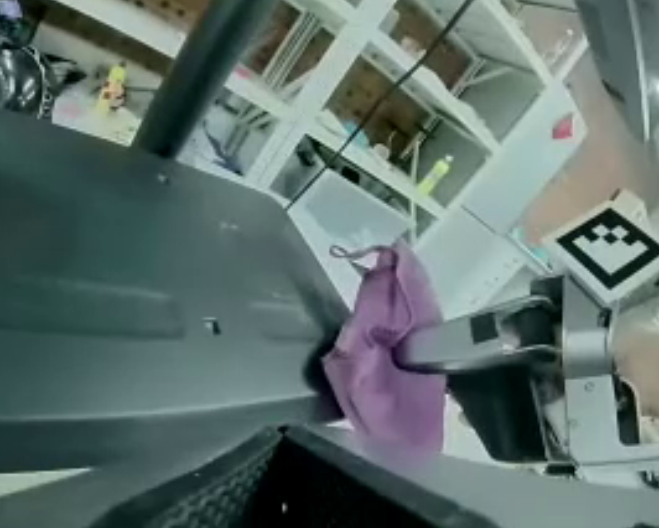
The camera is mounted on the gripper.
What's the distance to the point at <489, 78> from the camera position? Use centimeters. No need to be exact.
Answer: 196 cm
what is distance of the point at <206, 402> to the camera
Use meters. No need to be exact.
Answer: 0.16 m
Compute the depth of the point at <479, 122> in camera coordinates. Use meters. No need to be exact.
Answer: 1.65 m
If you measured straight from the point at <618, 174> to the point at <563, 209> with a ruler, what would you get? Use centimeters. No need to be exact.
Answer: 78 cm
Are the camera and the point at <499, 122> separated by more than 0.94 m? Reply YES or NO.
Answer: YES
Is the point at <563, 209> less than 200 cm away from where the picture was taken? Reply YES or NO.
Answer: NO
